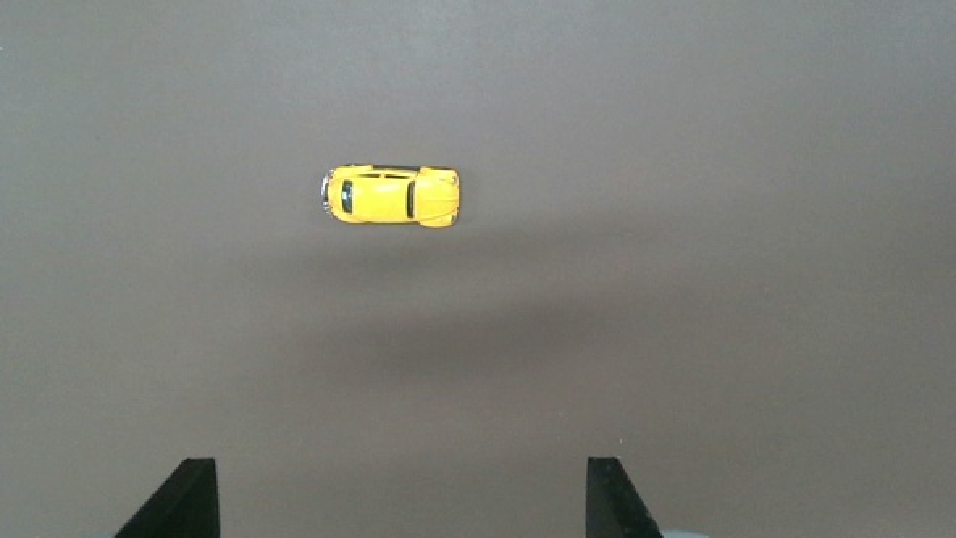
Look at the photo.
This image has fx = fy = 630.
On which side, left or right, of the fingers is the car? -> Left
In the wrist-mounted camera's frame, is an up or a down shift needed to point at the car? -> Up
What's the camera depth reading for the car? -> About 19.0 inches
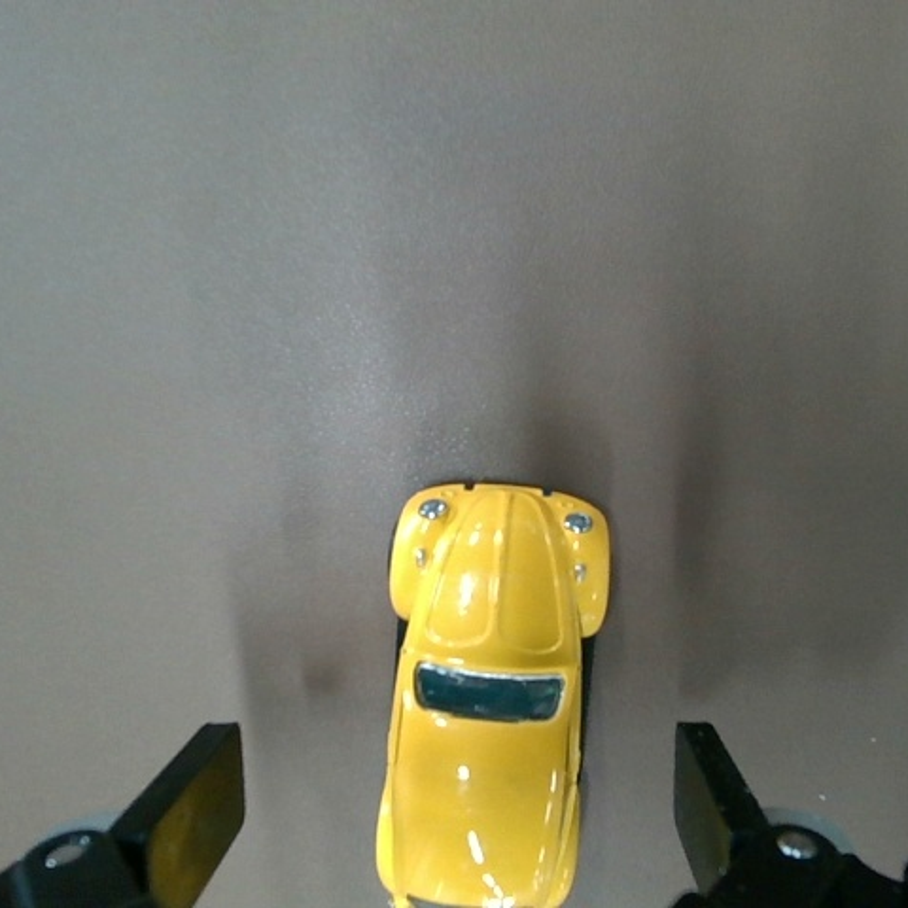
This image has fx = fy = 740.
In the wrist-mounted camera's frame, is an up or a down shift needed to point at the car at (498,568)? -> Up
What's the camera depth reading for the car? -> About 5.7 inches
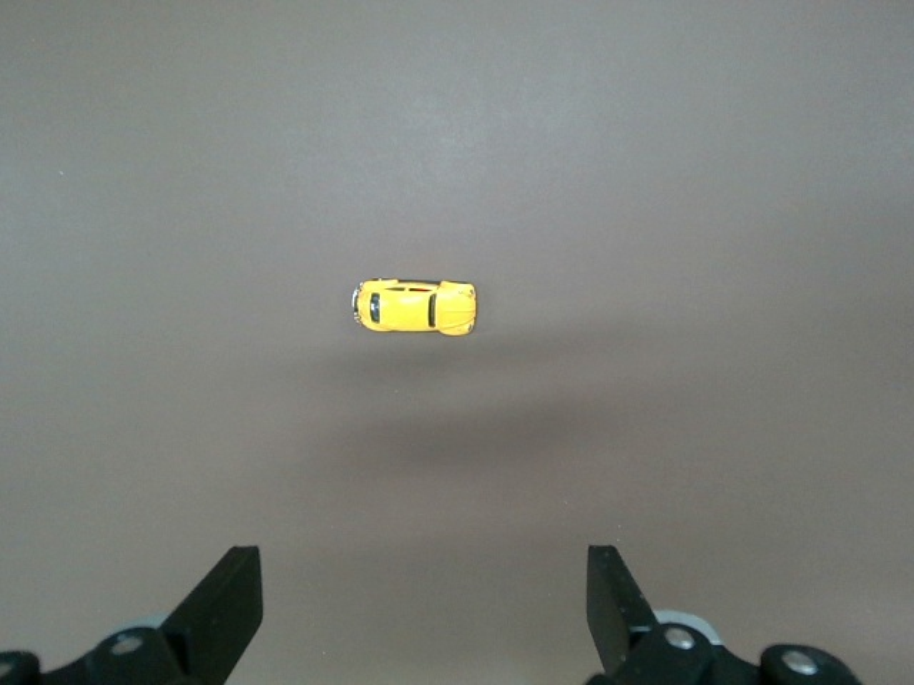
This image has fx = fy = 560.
In the wrist-mounted camera's frame, is an up or a down shift needed to point at the car? -> Up
What's the camera depth reading for the car? -> About 18.6 inches
